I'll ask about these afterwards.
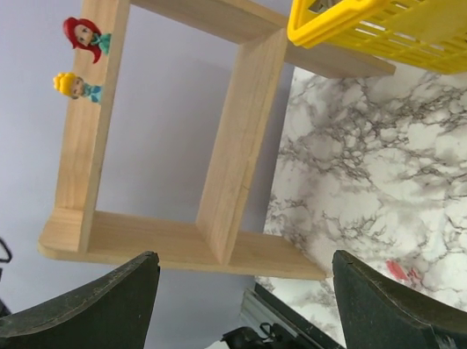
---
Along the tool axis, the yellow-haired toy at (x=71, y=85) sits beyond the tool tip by 0.33 m.
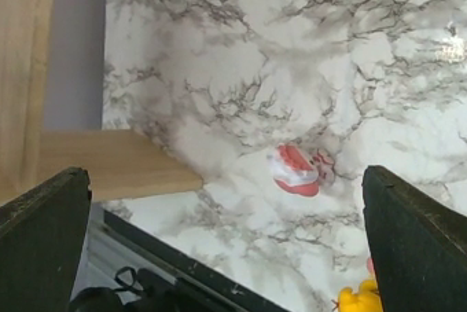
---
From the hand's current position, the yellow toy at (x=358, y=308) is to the right.
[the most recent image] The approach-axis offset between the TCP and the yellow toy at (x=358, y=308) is 0.06 m.
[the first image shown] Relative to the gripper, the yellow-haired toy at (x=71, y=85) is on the left.
